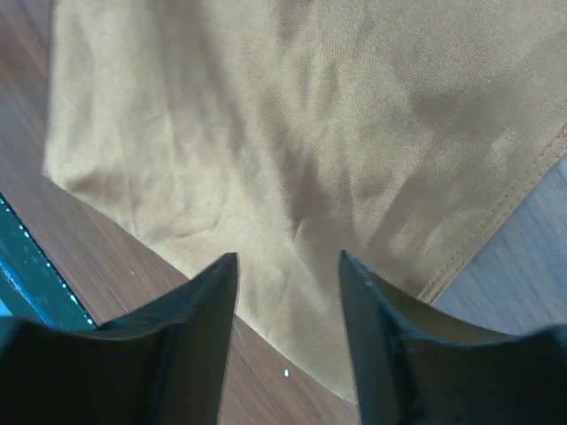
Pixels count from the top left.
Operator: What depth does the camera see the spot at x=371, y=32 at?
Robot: 5.3 inches
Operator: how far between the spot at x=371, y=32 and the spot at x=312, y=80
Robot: 1.2 inches
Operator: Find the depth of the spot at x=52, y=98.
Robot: 8.8 inches
